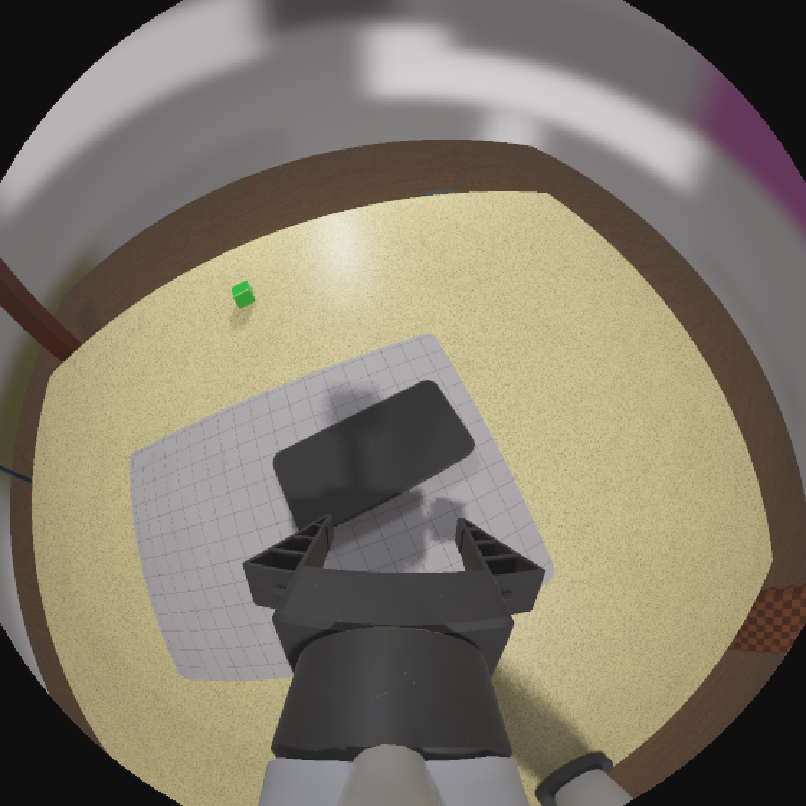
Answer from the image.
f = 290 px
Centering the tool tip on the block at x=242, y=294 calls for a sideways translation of 7.2 inches to the left.
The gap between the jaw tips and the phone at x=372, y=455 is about 2.8 inches.
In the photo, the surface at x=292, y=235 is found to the left of the gripper.
